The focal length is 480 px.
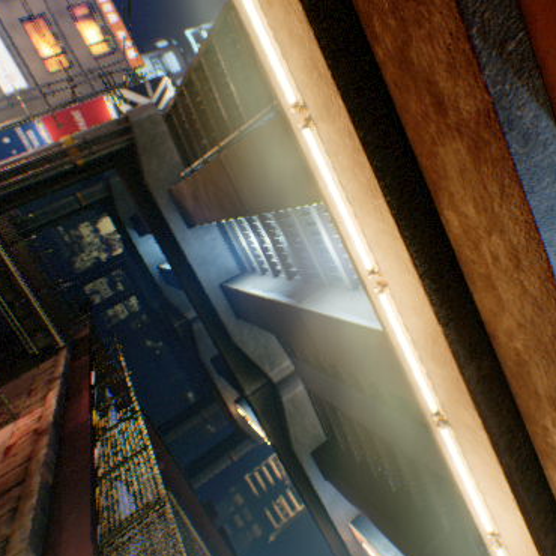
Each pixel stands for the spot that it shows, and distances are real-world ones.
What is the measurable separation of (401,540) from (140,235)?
124 ft

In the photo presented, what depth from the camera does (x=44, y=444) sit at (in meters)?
13.3

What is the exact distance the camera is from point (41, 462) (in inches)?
480

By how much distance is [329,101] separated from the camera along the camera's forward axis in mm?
5535

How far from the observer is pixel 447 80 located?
4.60 metres

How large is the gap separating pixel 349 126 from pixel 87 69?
34.4 metres

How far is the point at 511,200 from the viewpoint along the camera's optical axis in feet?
15.3

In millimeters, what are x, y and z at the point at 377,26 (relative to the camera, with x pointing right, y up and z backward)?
(1112, 2794, -5077)

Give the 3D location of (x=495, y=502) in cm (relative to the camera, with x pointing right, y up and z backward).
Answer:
(336, -345, -721)

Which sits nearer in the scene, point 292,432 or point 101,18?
point 292,432

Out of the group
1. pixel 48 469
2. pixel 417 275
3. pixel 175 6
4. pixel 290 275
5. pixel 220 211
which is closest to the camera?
pixel 417 275

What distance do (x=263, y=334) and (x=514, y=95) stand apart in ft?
76.7

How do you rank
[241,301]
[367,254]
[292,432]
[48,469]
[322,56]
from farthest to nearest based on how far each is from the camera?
[292,432] > [241,301] > [48,469] > [367,254] > [322,56]

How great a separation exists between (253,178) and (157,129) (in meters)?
12.9

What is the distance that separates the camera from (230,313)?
2634 centimetres

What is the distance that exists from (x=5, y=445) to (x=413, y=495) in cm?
1509

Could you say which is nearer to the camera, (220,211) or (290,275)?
(220,211)

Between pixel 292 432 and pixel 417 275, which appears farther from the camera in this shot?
pixel 292 432

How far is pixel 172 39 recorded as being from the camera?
62.9m

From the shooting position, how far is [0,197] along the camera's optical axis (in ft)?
76.2

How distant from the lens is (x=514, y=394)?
20.9 ft

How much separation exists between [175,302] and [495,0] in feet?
161

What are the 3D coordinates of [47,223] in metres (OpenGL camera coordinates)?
(-21.06, 5.29, -47.89)
